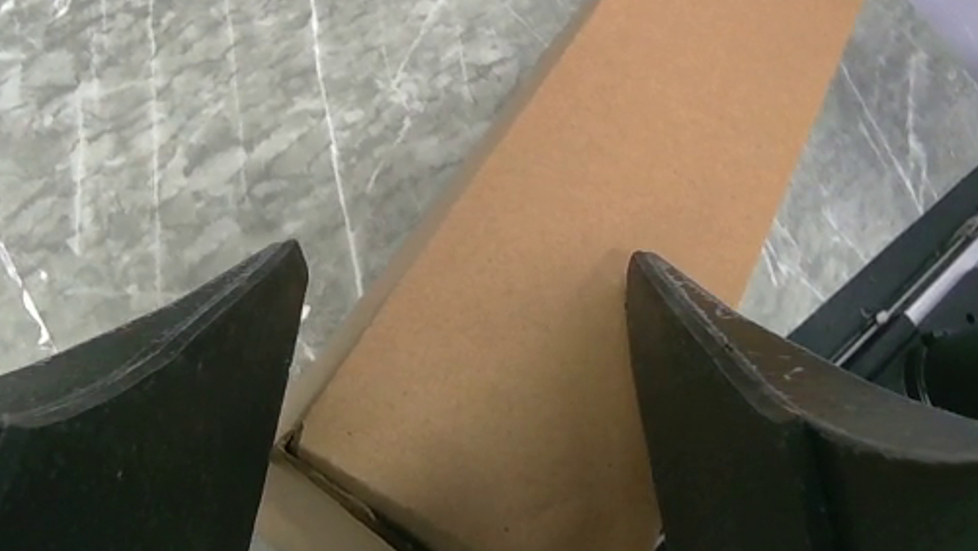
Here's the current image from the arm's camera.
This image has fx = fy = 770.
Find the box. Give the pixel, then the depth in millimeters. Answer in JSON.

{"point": [652, 149], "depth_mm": 173}

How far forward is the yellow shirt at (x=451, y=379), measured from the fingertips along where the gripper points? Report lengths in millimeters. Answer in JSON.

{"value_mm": null}

